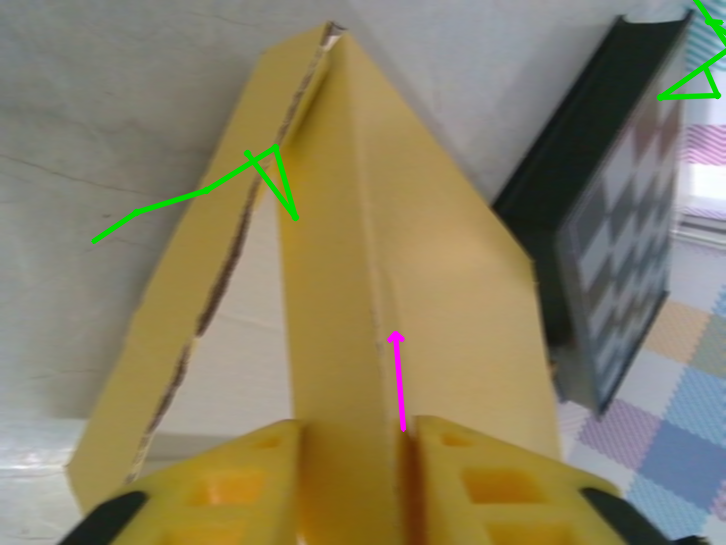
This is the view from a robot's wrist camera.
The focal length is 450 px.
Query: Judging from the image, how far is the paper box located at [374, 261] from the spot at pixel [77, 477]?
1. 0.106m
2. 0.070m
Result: 1
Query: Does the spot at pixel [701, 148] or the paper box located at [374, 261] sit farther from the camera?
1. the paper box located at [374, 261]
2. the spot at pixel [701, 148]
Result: 2
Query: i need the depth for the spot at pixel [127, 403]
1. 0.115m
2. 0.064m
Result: 1
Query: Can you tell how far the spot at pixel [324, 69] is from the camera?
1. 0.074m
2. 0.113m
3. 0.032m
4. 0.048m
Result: 2
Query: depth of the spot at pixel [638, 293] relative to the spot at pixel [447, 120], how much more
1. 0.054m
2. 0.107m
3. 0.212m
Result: 3
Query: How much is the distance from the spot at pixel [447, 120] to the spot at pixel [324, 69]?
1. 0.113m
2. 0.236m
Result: 1
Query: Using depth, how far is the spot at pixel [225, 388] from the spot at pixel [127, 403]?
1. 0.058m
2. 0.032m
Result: 1
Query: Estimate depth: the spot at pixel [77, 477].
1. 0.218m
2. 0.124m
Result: 2
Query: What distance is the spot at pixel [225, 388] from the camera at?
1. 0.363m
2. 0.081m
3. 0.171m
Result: 3
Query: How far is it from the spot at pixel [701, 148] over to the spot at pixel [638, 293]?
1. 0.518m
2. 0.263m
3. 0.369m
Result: 2
